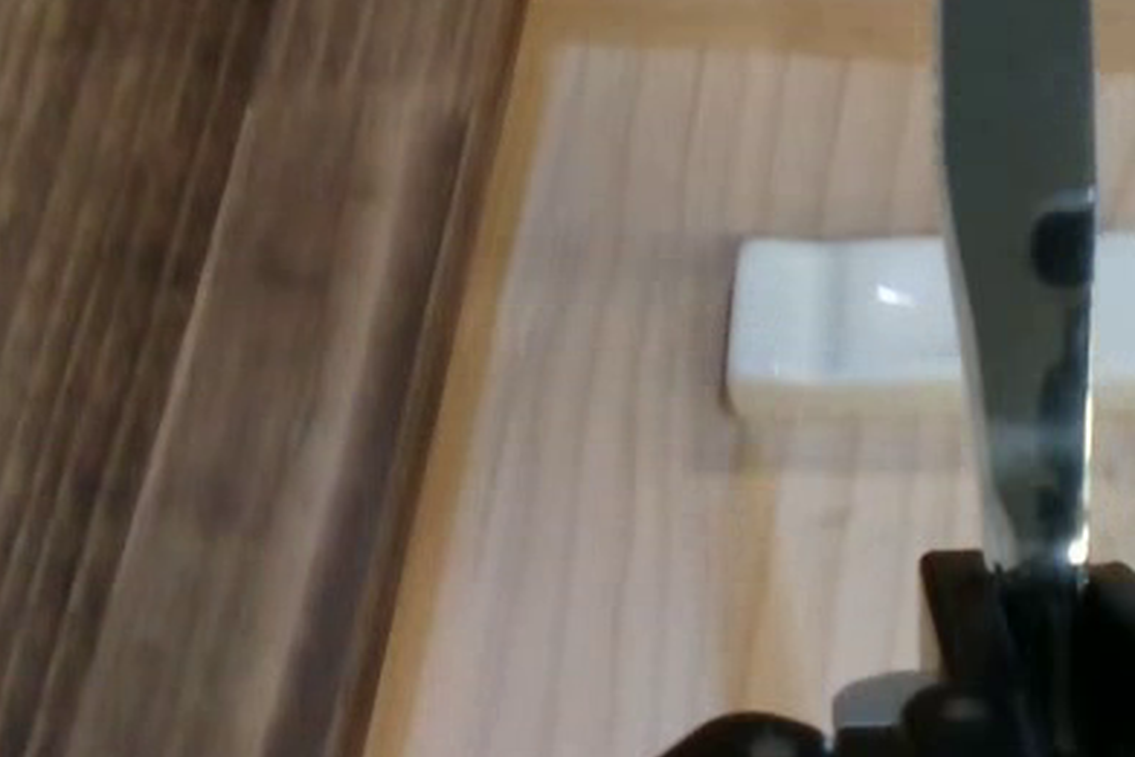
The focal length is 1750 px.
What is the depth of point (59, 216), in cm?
36.1
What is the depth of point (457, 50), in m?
0.36
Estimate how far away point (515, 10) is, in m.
0.38
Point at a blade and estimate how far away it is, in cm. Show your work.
Location: (1040, 497)
Opposite edges: (943, 117), (1094, 114)
Size in pixels = √((1094 - 943)² + (117 - 114)²) = 151 px
Actual size ≈ 1.3 cm
Depth = focal length · actual size / size in pixels = 1750 · 1.3 / 151 = 15.1 cm
